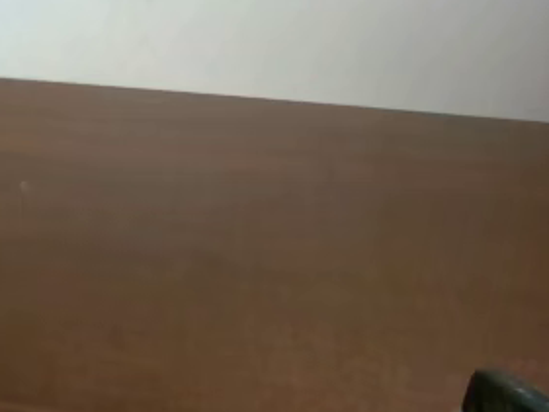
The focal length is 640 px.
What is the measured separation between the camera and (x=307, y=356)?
1.136 ft

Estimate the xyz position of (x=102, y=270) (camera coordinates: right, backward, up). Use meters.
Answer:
(-0.105, -0.378, -0.040)

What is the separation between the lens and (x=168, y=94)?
61.1 cm

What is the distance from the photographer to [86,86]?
23.73 inches

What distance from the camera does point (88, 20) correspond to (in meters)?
0.572

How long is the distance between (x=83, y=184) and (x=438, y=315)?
25.4 centimetres

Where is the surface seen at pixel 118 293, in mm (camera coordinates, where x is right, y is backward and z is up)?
(-91, -362, -51)

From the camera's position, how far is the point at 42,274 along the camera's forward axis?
0.366 meters

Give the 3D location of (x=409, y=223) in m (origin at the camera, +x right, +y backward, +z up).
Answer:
(0.091, -0.470, -0.012)

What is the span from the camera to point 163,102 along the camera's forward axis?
596mm

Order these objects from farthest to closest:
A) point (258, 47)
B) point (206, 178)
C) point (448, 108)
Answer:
point (448, 108)
point (258, 47)
point (206, 178)

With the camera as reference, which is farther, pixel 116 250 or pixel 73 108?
pixel 73 108

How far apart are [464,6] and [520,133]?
129 mm

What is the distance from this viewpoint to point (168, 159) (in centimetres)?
50.5

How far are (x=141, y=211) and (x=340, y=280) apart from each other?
14.1cm

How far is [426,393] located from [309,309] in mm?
75

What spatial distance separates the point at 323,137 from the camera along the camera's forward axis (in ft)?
1.871

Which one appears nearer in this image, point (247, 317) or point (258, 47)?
point (247, 317)

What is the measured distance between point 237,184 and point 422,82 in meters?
0.242

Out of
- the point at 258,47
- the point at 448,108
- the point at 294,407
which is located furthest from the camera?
the point at 448,108

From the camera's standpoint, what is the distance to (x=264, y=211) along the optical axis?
1.498ft

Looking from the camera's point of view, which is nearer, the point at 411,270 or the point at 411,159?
the point at 411,270

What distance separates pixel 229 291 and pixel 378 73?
12.66 inches
